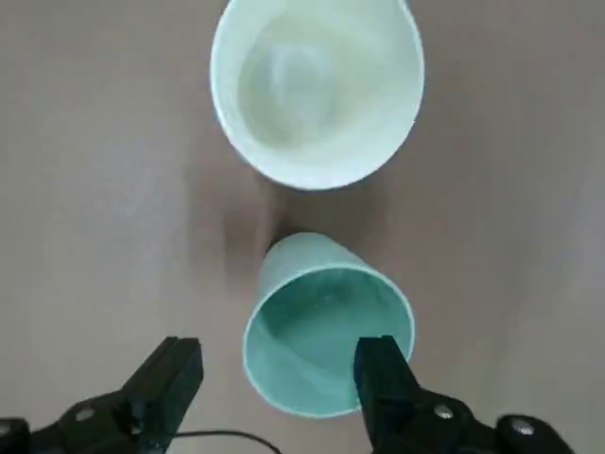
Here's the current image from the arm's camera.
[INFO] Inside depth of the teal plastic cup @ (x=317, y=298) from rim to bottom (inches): 3.3
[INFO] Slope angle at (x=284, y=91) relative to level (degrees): 8
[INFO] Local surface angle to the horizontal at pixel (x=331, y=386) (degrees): 80
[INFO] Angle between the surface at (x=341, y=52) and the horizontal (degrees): 82
